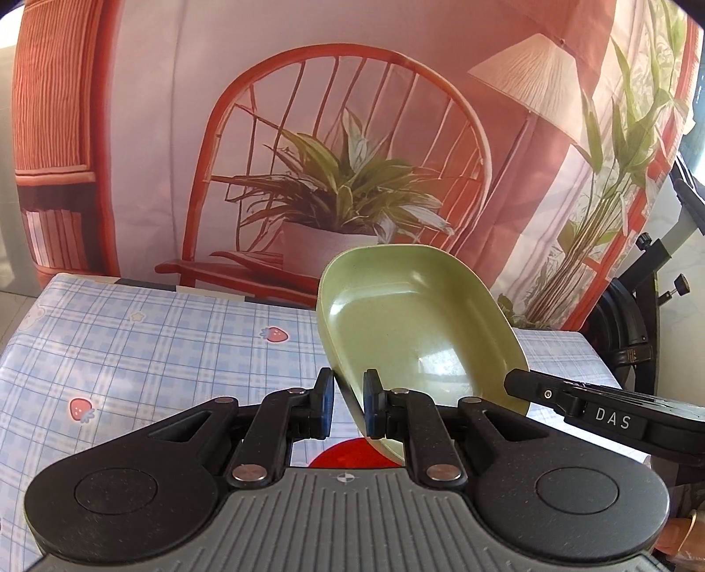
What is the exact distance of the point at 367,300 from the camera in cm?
21.8

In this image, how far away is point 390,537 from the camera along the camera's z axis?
4.3cm

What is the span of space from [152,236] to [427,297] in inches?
15.40

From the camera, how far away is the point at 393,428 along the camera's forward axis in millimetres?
100

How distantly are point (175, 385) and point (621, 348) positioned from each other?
38.95 inches

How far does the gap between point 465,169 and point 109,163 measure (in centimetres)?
49.0

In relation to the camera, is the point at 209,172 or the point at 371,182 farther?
the point at 371,182

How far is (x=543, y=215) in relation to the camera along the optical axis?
496mm

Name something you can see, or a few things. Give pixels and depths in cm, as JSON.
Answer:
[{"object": "green squarish plate", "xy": [414, 326], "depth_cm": 21.7}]

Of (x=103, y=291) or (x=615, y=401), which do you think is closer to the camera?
(x=615, y=401)

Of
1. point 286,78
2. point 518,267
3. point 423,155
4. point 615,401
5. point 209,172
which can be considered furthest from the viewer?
point 518,267

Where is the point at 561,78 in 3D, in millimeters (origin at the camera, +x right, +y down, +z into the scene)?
(317, -322, 323)

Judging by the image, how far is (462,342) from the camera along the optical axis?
0.223 meters

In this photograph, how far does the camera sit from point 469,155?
409mm

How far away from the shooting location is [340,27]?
10.86 inches

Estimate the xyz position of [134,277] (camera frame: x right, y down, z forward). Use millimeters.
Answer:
(-329, -31, 438)

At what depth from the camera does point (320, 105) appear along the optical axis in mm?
339

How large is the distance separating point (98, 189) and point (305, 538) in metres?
0.481
